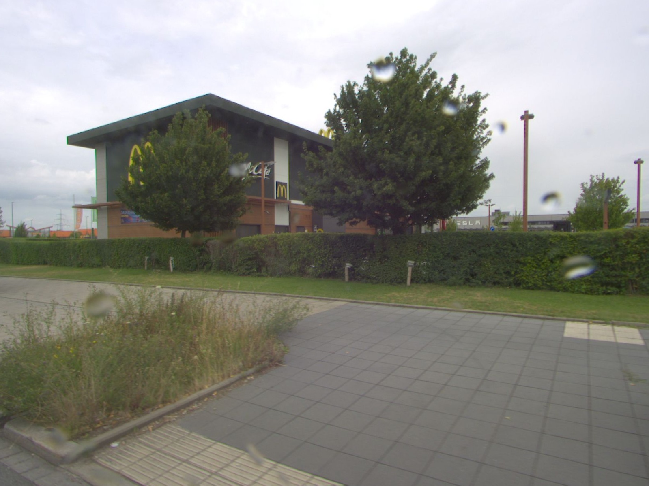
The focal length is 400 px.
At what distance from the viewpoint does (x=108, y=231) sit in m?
31.3

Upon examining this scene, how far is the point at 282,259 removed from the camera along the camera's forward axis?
1377 centimetres

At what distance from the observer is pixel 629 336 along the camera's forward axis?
5255 millimetres

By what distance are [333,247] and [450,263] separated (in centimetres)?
379

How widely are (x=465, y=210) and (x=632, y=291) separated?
437 centimetres

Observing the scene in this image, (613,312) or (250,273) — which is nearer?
(613,312)

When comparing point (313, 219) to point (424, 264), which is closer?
point (424, 264)

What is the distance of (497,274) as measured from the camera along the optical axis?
9.98 meters

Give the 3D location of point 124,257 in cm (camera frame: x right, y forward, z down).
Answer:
(-941, 1904, 67)

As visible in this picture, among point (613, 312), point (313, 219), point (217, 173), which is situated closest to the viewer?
point (613, 312)

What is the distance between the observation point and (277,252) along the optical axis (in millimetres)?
14345

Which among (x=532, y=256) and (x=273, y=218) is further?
(x=273, y=218)

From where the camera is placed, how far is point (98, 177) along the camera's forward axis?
1262 inches

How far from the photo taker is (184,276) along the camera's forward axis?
1415cm

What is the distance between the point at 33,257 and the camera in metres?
24.6

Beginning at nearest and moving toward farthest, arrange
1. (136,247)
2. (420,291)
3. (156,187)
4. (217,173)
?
(420,291), (156,187), (217,173), (136,247)

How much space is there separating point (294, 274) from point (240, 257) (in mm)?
2546

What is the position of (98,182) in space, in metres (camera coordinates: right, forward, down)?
(-17.86, 32.04, -4.58)

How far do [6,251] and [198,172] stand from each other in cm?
1997

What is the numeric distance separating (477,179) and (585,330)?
5.31m

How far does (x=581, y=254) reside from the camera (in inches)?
351

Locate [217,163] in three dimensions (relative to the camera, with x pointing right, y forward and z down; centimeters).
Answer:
(-431, 1621, -306)

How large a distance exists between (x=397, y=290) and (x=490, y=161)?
17.3ft
